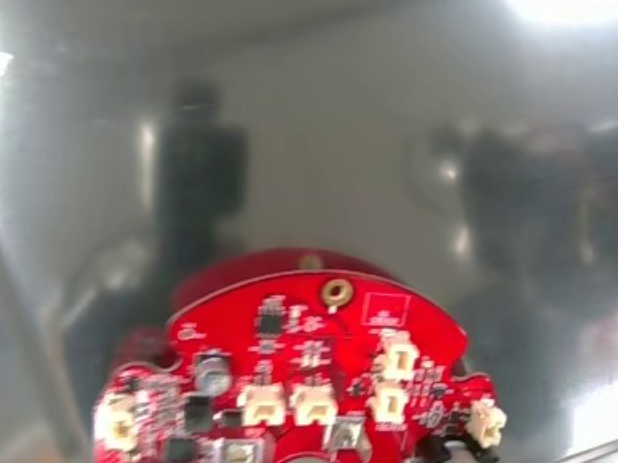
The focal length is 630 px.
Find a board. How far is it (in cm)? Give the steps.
Pixel: (291, 436)
Endpoints: (97, 402), (497, 459)
Size in the image = √((497 - 97)² + (459 - 402)²) = 404 px
Real size ≈ 8.9 cm
Depth = focal length × real size / size in the image = 630 × 8.9 / 404 = 13.9 cm
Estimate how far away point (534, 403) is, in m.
0.17
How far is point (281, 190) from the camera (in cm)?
13.9
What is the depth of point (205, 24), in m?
0.13
